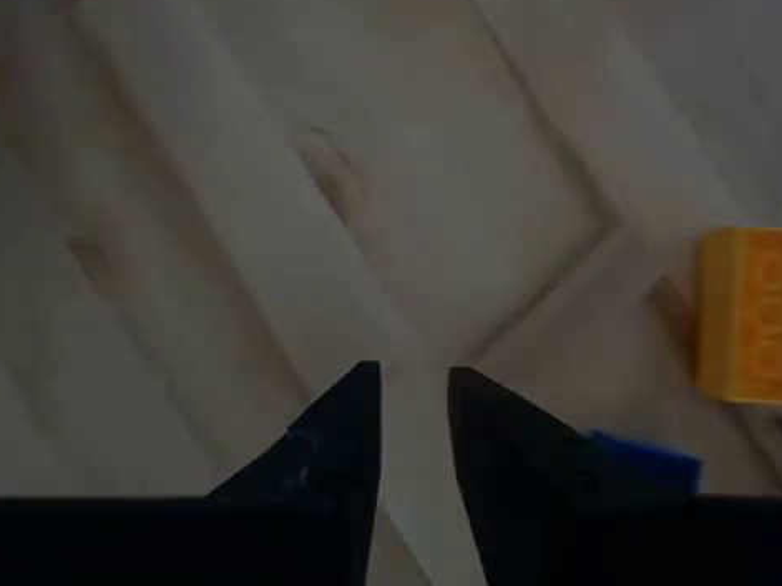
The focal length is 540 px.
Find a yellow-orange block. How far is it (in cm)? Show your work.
Pixel: (759, 263)
Opposite edges: (759, 403), (764, 228)
Apparent span = √((764 - 759)² + (403 - 228)²) = 175 px
Actual span ≈ 6.3 cm
Distance from the camera = focal length · actual span / apparent span = 540 · 6.3 / 175 = 19.4 cm
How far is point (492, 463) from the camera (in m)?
0.08
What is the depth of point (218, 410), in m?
0.20
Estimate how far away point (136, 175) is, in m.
0.21
